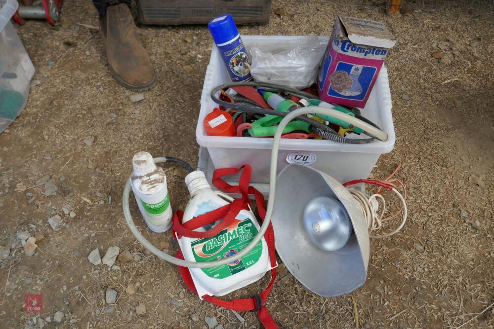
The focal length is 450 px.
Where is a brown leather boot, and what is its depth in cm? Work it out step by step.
Location: (126, 50)
Edges: (109, 6), (142, 90)
Span in pixels = sqrt((142 - 109)^2 + (90 - 6)^2) = 90 px
Physical span: about 25.0 cm
Distance = focal length * physical span / span in pixels = 450 * 25.0 / 90 = 125.0 cm
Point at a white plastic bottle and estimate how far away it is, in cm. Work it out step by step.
Location: (222, 243)
Edges: (192, 172), (239, 288)
Span in pixels = sqrt((239 - 192)^2 + (288 - 172)^2) = 125 px
Physical span: about 25.7 cm
Distance = focal length * physical span / span in pixels = 450 * 25.7 / 125 = 92.5 cm
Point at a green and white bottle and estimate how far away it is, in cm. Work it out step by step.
Location: (151, 192)
Edges: (139, 152), (162, 231)
Span in pixels = sqrt((162 - 139)^2 + (231 - 152)^2) = 82 px
Physical span: about 16.1 cm
Distance = focal length * physical span / span in pixels = 450 * 16.1 / 82 = 88.4 cm
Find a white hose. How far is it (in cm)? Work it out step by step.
Location: (272, 189)
Edges: (151, 252), (355, 118)
Span in pixels = sqrt((355 - 151)^2 + (252 - 118)^2) = 244 px
Physical span: about 46.2 cm
Distance = focal length * physical span / span in pixels = 450 * 46.2 / 244 = 85.2 cm
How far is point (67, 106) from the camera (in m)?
1.24
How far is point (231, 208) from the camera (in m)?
0.93
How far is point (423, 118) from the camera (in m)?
1.23
